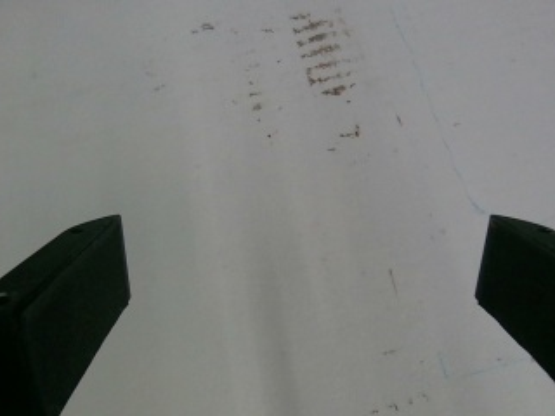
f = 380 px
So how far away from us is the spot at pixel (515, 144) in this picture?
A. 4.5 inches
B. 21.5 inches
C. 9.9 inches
C.

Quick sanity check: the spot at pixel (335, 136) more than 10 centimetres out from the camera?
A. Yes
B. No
A.

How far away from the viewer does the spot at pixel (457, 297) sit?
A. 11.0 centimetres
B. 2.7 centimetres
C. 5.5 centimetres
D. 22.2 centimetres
D.

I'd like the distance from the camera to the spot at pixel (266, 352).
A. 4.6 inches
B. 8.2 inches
B.

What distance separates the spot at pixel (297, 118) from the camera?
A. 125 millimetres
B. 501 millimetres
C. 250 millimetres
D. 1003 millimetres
C.

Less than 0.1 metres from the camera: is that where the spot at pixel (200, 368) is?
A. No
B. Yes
A.

